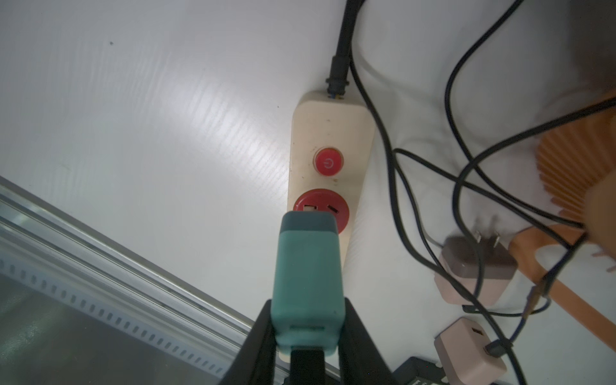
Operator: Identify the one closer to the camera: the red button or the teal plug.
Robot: teal plug
